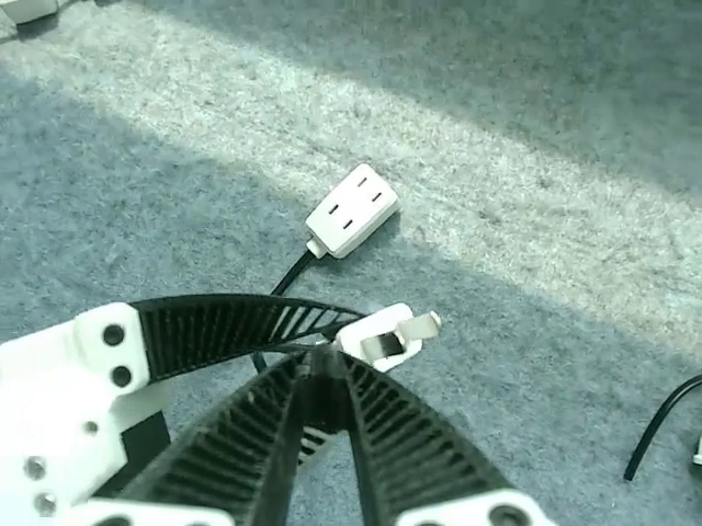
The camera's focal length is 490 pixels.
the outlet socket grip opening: 32 millimetres
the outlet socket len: 57 millimetres
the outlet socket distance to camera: 273 millimetres
